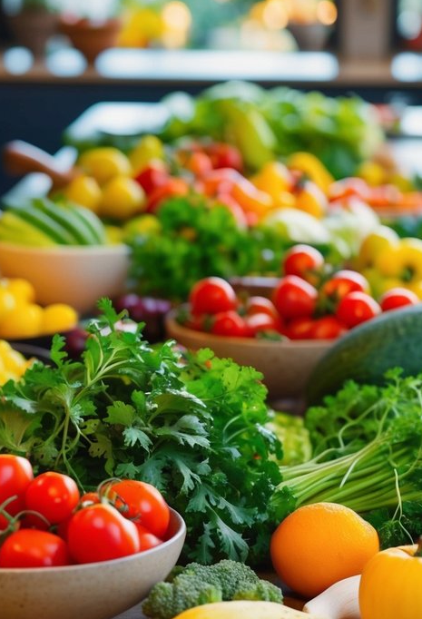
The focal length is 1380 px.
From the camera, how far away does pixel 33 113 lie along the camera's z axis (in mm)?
5877

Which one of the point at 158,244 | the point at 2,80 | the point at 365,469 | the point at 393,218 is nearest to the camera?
the point at 365,469

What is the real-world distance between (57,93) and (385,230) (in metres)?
3.43

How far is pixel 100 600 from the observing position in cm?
120

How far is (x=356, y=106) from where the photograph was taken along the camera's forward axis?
13.2ft

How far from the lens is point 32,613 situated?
119 centimetres

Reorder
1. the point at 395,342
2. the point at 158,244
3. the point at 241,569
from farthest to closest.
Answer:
the point at 158,244 → the point at 395,342 → the point at 241,569

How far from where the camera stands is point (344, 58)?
249 inches

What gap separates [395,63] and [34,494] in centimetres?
524

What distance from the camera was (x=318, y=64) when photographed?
613 centimetres

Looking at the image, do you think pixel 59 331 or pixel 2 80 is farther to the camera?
pixel 2 80

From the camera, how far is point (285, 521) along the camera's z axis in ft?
4.61

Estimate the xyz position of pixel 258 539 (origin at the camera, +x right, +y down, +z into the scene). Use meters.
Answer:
(0.05, 0.23, 1.41)

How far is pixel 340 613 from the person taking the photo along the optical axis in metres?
1.29

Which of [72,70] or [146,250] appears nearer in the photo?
[146,250]

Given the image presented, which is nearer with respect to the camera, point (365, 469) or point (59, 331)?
point (365, 469)

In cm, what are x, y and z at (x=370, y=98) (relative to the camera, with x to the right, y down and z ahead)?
(67, -89, 582)

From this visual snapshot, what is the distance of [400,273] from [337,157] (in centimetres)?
136

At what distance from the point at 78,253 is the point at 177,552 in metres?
1.22

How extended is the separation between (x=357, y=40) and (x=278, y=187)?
11.1 feet

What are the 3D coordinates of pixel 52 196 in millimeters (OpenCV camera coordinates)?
(-354, -252, 3061)

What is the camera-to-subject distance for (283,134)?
154 inches

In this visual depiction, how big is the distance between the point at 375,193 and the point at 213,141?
0.73 metres
